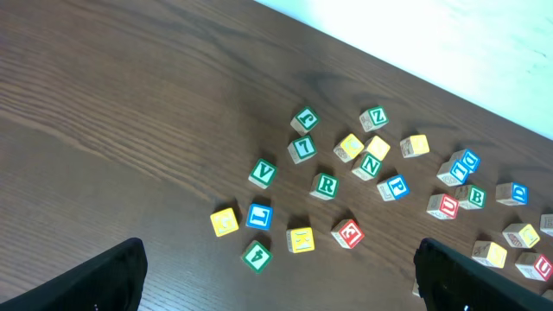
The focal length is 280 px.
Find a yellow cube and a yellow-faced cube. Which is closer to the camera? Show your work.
Yellow cube: pixel (223, 218), depth ~ 36.9 cm
Yellow-faced cube: pixel (348, 148), depth ~ 42.8 cm
Compare the depths: 36.9 < 42.8
Closer: yellow cube
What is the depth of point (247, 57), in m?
0.469
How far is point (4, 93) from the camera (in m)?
0.385
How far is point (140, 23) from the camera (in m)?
0.448
